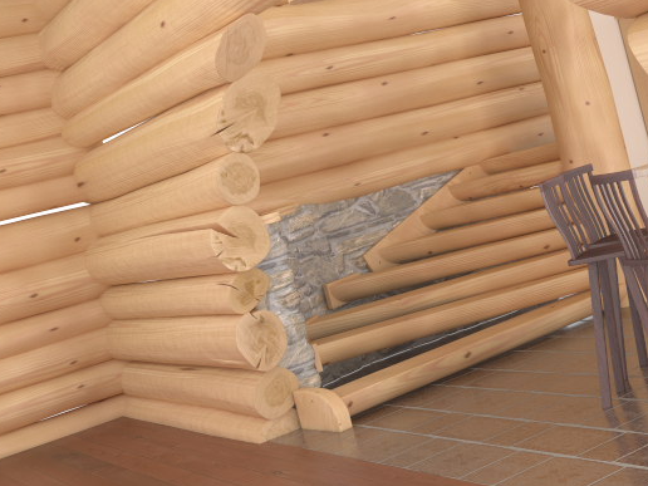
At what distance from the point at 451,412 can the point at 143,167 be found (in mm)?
3228

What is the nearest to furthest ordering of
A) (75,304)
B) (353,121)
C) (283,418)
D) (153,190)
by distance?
(283,418)
(153,190)
(353,121)
(75,304)

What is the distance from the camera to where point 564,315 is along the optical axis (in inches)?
345

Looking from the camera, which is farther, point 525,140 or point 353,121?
point 525,140

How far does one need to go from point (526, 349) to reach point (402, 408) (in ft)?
4.45

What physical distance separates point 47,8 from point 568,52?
469 cm

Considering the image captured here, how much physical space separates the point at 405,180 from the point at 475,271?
1.12m

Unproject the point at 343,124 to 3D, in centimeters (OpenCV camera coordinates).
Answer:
(17, -103, 970)

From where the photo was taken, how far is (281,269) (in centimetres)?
802

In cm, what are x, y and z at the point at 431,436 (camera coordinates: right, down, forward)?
(64, 115, 676)

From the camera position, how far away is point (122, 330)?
33.2 feet

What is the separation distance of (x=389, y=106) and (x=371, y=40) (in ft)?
2.03

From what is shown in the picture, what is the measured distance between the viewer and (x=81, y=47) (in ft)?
31.2

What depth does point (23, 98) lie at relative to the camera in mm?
10163

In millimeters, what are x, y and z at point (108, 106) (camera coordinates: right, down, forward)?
(-1756, -1120, 9133)

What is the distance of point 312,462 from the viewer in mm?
6909

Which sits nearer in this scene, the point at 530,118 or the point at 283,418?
the point at 283,418

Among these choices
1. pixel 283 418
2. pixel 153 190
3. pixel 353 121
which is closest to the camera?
pixel 283 418

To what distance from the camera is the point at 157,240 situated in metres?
8.56

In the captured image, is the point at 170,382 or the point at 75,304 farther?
the point at 75,304

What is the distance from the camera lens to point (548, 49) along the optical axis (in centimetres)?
917

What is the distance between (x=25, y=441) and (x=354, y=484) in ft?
15.8

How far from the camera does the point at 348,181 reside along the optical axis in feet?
31.6
